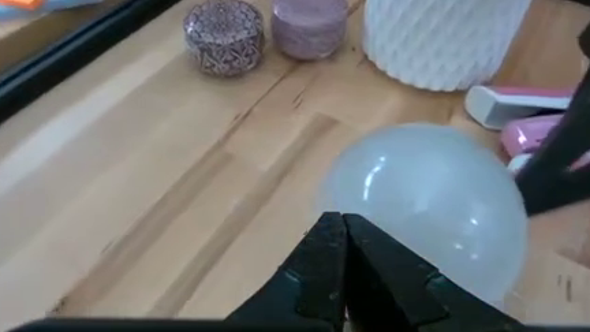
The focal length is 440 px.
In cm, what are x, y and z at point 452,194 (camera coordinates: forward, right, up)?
(12.3, 4.4, -0.8)

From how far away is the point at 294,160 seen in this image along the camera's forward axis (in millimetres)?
300

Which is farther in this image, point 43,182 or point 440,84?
point 440,84

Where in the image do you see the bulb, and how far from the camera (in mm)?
(436, 215), 120 mm

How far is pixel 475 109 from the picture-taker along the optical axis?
1.053ft

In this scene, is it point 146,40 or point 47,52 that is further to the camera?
point 146,40

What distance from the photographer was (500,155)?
0.304 m

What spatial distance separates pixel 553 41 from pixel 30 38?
45.9 cm

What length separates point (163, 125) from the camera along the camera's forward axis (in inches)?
12.57

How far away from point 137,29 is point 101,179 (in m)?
0.172

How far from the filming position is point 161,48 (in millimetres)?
373

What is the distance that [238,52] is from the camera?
0.335 meters

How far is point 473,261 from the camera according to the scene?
0.119 metres

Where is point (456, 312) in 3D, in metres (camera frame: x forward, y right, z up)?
(0.061, 0.022, -0.020)

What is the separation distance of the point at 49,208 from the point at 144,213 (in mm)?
61

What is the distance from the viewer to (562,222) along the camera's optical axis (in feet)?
0.894

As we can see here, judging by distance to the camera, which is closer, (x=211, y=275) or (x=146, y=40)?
(x=211, y=275)

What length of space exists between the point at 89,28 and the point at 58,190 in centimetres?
16.1
